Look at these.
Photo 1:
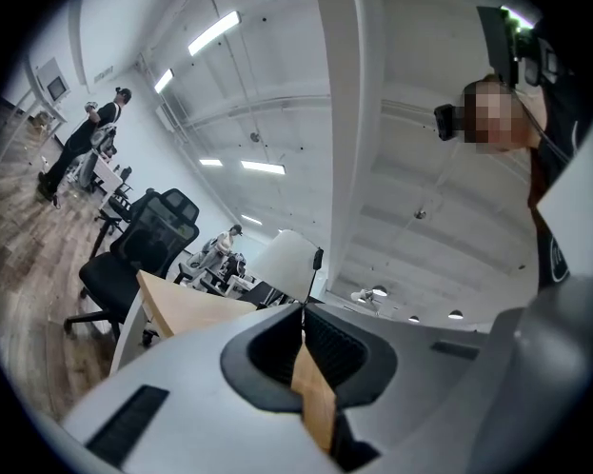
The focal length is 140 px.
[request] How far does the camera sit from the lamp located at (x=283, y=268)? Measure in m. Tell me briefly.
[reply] Maybe 0.37 metres.
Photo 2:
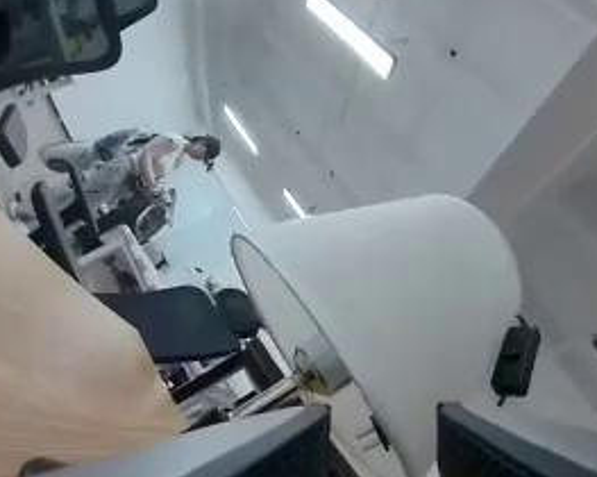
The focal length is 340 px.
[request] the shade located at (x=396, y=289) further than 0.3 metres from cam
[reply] No
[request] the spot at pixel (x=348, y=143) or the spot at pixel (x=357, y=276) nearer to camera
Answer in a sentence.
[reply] The nearer one is the spot at pixel (x=357, y=276).
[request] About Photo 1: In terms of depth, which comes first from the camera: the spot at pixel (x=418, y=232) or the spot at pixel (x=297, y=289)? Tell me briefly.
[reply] The spot at pixel (x=297, y=289), by the look of it.
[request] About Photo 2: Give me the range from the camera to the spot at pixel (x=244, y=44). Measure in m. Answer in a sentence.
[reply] The depth is 5.79 metres.
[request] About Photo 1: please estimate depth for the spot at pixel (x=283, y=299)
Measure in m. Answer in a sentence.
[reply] I'd estimate 1.14 metres.
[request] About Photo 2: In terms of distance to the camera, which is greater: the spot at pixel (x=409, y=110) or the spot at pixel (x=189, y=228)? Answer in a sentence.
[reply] The spot at pixel (x=189, y=228) is the farther one.
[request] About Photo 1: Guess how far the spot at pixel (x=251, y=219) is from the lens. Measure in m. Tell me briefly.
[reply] Roughly 6.79 metres.
